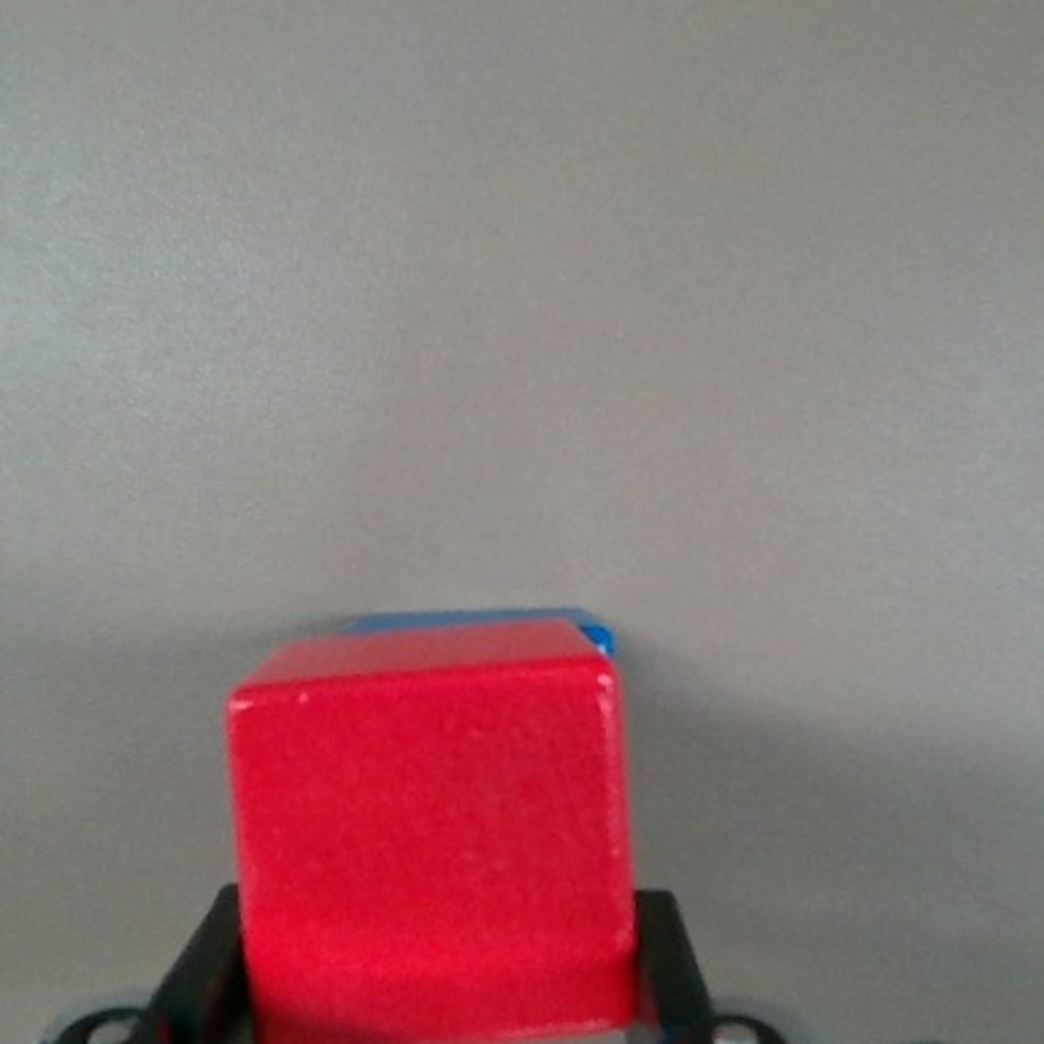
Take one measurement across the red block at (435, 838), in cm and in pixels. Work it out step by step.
Actual span ~ 4.9 cm
Edges: (240, 853), (625, 825)
Apparent span = sqrt((625 - 240)**2 + (853 - 825)**2) = 386 px
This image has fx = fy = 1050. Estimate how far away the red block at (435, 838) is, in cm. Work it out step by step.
Distance from the camera = focal length * actual span / apparent span = 1050 * 4.9 / 386 = 13.3 cm
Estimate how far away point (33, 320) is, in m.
0.220
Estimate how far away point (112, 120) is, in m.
0.220
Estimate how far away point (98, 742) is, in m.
0.223
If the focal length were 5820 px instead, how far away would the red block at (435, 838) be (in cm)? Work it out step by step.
Distance from the camera = focal length * actual span / apparent span = 5820 * 4.9 / 386 = 73.9 cm
